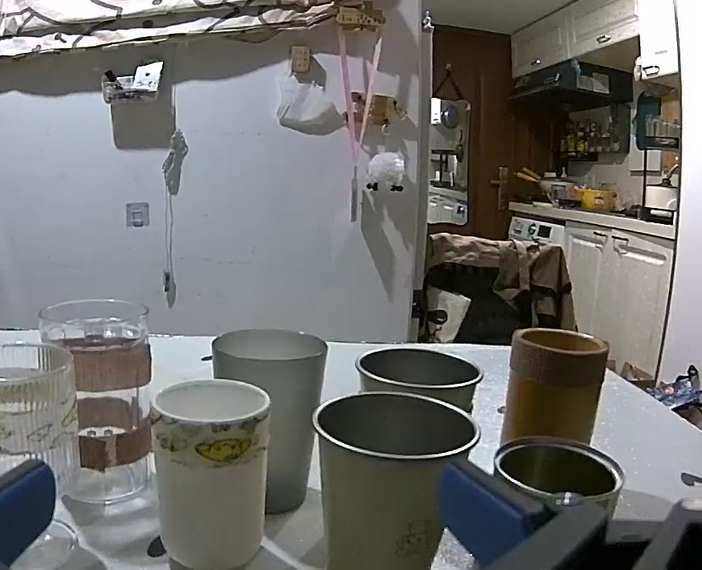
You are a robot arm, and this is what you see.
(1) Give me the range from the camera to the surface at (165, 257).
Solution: Somewhere near 4.4 feet.
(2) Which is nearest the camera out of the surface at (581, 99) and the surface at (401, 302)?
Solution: The surface at (401, 302) is the nearer one.
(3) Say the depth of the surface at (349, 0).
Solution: 4.1 feet.
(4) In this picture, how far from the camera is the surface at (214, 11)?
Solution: The depth is 4.1 feet.
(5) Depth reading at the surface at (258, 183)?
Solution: Maybe 4.4 feet.
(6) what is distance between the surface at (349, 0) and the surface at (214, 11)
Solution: I'd say 1.0 feet.
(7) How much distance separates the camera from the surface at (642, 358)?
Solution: Somewhere near 6.8 feet.
